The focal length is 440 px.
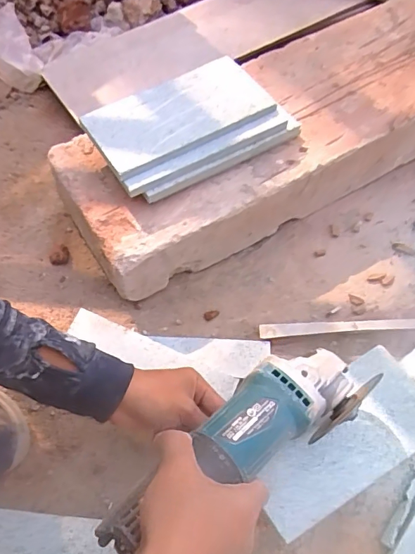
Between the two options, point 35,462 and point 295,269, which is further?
point 295,269

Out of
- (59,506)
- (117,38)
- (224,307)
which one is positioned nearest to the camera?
(59,506)

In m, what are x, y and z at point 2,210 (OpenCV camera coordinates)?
(-0.294, -0.094, 0.613)

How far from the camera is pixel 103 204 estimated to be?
0.50m

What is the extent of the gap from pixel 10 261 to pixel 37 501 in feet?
1.00

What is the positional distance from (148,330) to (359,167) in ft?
1.12

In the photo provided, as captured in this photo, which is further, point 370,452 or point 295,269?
point 295,269

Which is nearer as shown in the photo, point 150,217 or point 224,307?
point 150,217

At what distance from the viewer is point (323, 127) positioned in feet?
1.88

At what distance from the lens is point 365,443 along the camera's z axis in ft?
1.42

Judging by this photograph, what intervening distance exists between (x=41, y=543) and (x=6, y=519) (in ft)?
0.13

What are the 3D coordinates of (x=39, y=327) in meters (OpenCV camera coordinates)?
(-0.149, 0.046, 0.374)

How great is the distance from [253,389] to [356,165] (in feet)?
1.18

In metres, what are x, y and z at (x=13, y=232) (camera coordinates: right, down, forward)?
(-0.270, -0.060, 0.593)

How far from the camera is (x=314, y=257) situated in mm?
602

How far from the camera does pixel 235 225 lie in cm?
53.2

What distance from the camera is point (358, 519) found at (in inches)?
17.33

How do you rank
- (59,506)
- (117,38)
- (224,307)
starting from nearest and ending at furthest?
(59,506)
(224,307)
(117,38)

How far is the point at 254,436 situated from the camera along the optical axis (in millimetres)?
335

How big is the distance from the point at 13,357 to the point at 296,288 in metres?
0.35

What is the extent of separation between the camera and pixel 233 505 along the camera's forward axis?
283mm

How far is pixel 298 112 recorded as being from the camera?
587 mm

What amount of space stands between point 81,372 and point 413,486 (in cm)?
35.6
